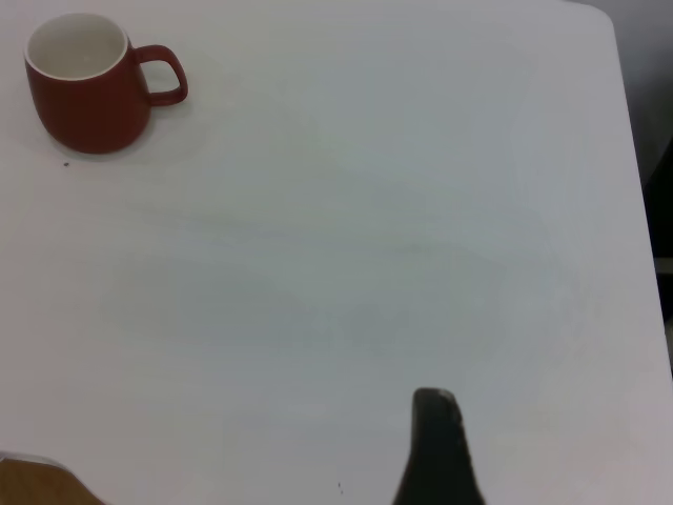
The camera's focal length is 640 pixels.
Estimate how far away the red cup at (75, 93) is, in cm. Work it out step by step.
True span ≈ 10.1 cm
Endpoints: (42, 122), (131, 45)
Span in the image = sqrt((131 - 42)^2 + (122 - 45)^2) = 118 px
Depth = focal length * true span / span in the image = 640 * 10.1 / 118 = 54.8 cm
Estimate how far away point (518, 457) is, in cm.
46.2
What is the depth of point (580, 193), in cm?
58.7
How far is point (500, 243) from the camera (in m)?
0.55
